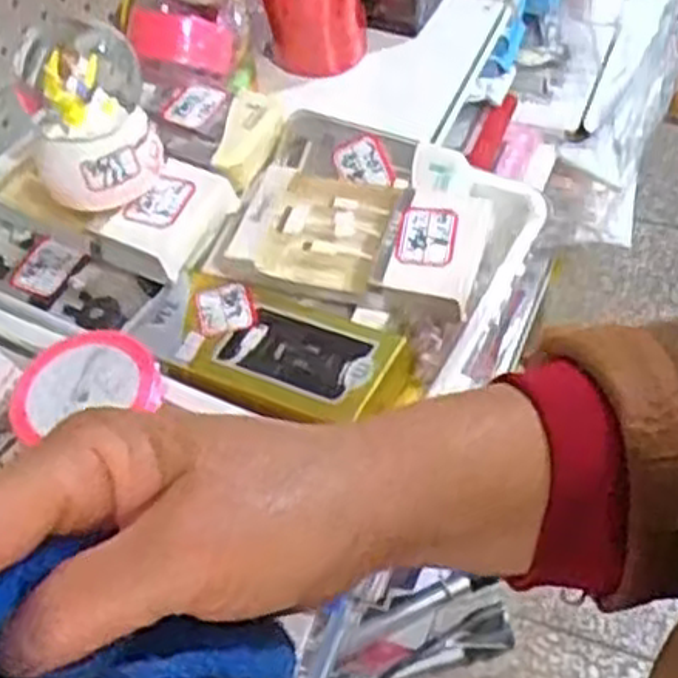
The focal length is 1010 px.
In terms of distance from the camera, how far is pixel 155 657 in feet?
0.810

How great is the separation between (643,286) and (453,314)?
126.5cm

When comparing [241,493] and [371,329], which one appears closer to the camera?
[241,493]

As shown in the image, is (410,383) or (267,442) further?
(410,383)

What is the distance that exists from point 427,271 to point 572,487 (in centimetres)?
31.5

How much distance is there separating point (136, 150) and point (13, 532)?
0.452 meters

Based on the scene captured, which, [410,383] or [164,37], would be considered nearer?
[410,383]

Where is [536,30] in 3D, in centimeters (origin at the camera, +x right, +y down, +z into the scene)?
(25.8, -40.4, 129.4)

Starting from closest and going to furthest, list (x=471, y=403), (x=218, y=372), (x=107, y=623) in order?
(x=107, y=623)
(x=471, y=403)
(x=218, y=372)

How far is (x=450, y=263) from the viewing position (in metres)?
0.625

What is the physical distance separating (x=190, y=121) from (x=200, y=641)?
556 millimetres

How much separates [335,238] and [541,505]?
1.169 feet

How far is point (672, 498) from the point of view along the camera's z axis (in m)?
0.317

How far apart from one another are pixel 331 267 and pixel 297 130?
0.454 ft

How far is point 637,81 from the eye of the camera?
61.18 inches

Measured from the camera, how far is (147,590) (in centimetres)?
24.6

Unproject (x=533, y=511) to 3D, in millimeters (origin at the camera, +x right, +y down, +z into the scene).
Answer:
(62, 55, 318)

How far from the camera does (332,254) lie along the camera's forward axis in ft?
2.109

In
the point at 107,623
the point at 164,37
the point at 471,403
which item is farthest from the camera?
the point at 164,37

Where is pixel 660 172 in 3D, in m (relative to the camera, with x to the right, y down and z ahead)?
(0.627, -0.326, 1.930)

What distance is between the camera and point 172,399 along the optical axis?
0.600m

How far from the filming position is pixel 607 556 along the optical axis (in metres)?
0.336

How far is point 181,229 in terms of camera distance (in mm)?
676
